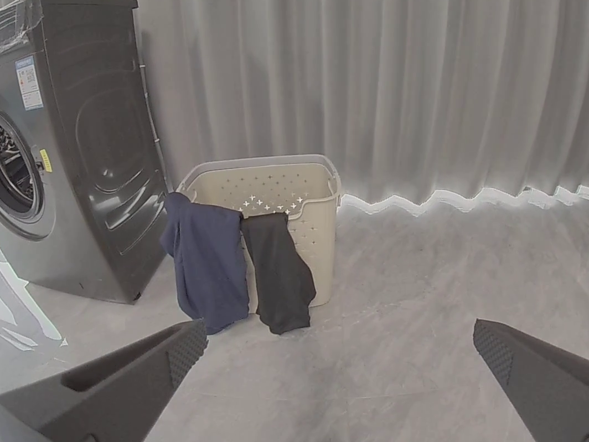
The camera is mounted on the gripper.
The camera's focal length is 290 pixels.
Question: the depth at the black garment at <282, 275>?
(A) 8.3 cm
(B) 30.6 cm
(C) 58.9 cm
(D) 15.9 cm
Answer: C

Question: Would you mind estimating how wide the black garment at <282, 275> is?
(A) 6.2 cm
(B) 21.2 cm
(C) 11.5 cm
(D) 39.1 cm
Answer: C

